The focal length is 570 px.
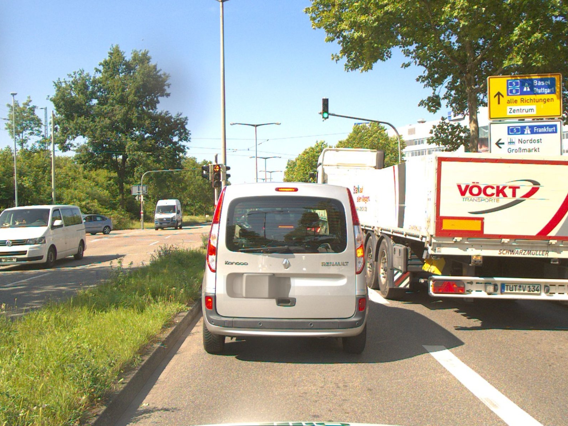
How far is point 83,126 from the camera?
219 feet

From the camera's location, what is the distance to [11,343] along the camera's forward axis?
17.4ft

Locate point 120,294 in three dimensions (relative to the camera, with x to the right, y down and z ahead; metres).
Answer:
(-2.23, 1.06, 7.79)

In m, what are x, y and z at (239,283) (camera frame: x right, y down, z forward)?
(-0.45, 0.68, 5.85)

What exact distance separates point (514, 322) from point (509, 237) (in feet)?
4.99

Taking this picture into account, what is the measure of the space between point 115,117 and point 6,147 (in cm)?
1999

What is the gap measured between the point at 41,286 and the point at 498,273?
949 centimetres

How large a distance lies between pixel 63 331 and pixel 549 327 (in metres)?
6.04

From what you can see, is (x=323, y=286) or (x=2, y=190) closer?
(x=323, y=286)

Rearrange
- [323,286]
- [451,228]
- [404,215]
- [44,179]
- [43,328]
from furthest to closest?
[44,179]
[404,215]
[451,228]
[43,328]
[323,286]

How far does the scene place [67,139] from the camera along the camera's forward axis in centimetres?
6884

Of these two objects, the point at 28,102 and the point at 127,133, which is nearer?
the point at 28,102

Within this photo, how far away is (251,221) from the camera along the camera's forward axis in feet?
24.6

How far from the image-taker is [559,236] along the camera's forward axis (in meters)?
7.18

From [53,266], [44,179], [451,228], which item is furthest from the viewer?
[44,179]

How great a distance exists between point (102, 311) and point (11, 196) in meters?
42.7

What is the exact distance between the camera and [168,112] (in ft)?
241

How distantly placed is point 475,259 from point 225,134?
54.0 ft

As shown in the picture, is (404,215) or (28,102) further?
(28,102)

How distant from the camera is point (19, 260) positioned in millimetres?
16987

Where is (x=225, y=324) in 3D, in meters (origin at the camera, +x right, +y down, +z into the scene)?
(-0.58, 1.04, 5.63)

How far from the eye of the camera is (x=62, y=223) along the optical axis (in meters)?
18.1

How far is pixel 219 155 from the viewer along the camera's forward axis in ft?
69.7
